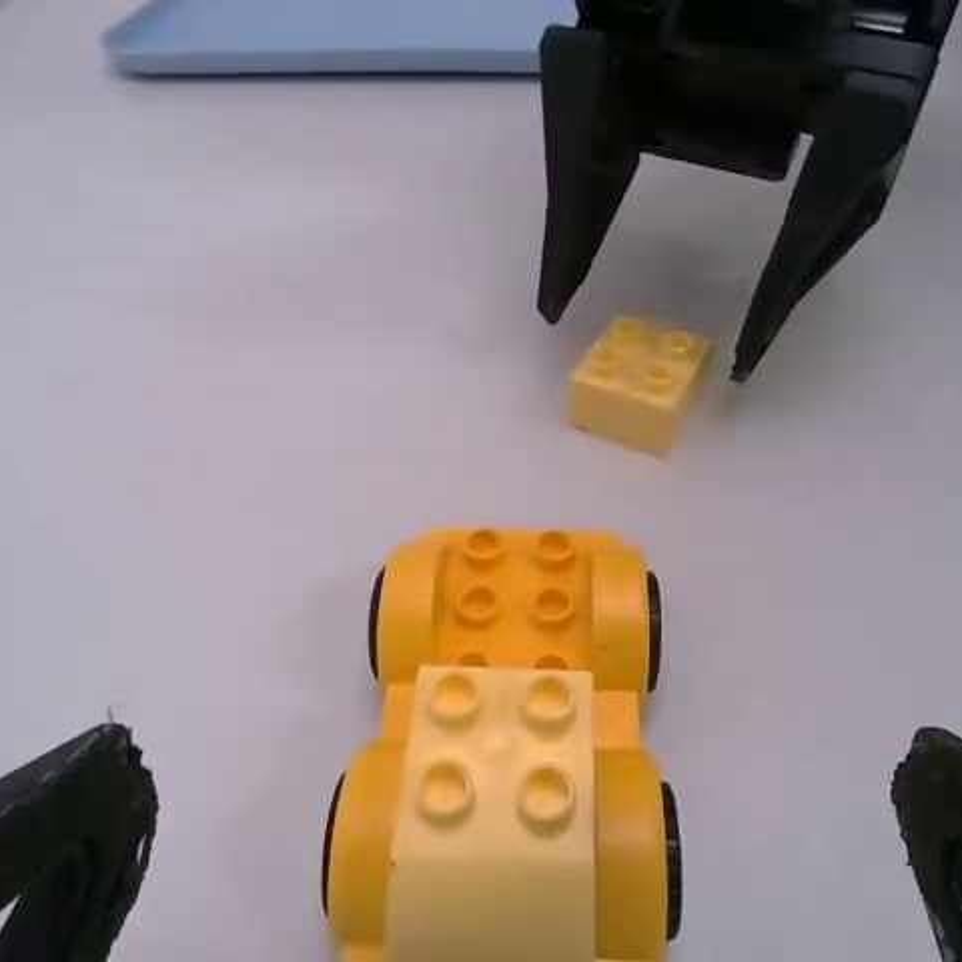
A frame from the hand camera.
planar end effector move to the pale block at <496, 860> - 0 cm to the left, then 3 cm down
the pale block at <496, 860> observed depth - 12 cm
